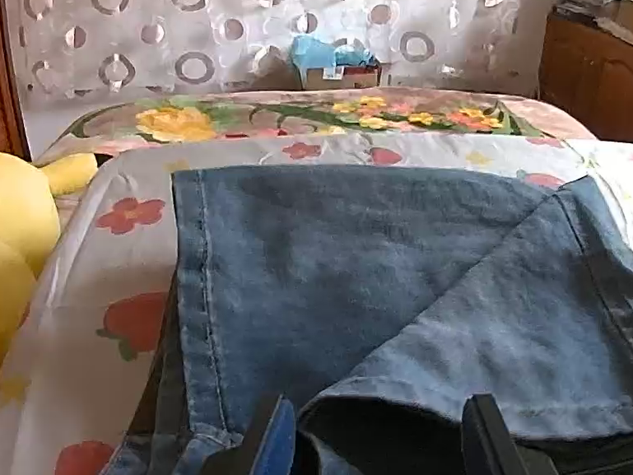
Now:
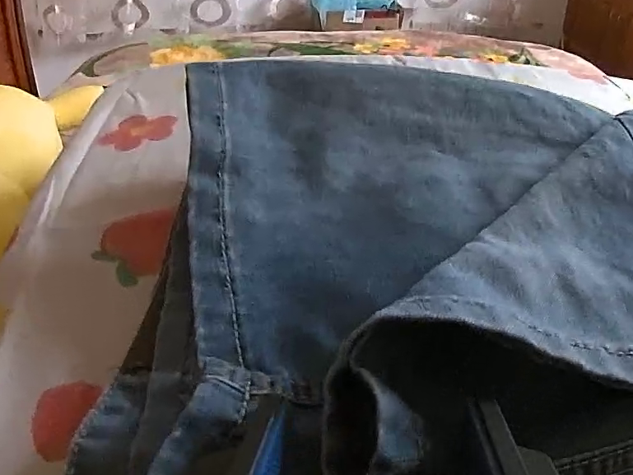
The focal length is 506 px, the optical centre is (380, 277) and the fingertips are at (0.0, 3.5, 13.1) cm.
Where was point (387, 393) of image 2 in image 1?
[327, 451]
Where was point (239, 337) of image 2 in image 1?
[223, 406]
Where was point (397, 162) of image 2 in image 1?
[352, 253]
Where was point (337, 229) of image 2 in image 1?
[301, 315]
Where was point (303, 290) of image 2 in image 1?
[272, 368]
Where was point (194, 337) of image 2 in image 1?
[186, 407]
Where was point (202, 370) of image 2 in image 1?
[193, 432]
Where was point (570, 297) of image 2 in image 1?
[487, 369]
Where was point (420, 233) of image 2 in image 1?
[368, 317]
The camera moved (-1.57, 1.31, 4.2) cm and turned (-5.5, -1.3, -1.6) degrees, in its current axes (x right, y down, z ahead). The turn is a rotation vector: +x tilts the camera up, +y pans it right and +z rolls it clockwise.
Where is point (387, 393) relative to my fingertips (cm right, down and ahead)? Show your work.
Same point in image 1: (327, 451)
Lens distortion: small
With the camera's turn undone = (327, 451) rotated by (5.5, 1.3, 1.6) degrees = (336, 397)
Parallax in x = 336 - 387 = -51 px
Pixels from centre = 336 - 380 = -44 px
Depth = (focal length · move right - pixels from centre · move ahead) / parallax = (506 · (-1.57) - (-44) · 4.2) / (-51) = (-794.42 - (-184.8)) / (-51) = -609.62 / (-51) = 12.0 cm
Right of the camera = (x - centre x) · depth / focal length = (387 - 380) · 12.0 / 506 = 0.2 cm
Down from the camera = (y - centre y) · depth / focal length = (393 - 277) · 12.0 / 506 = 2.8 cm
Offset = (right, down, depth) - fingertips = (0.2, 2.8, 12.0) - (0.0, 3.5, 13.1) = (0.2, -0.7, -1.1) cm
Between the fingers? yes
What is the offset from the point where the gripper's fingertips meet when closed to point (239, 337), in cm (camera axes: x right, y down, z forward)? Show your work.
Same point in image 1: (223, 406)
Lens distortion: too large to triangulate
Depth by eye ≈ 15.1 cm
Right of the camera = (x - centre x) · depth / focal length = (239 - 380) · 15.1 / 506 = -4.2 cm
Down from the camera = (y - centre y) · depth / focal length = (337 - 277) · 15.1 / 506 = 1.8 cm
Offset = (right, down, depth) - fingertips = (-4.2, 1.8, 15.1) - (0.0, 3.5, 13.1) = (-4.2, -1.7, 2.0) cm
Between the fingers? no
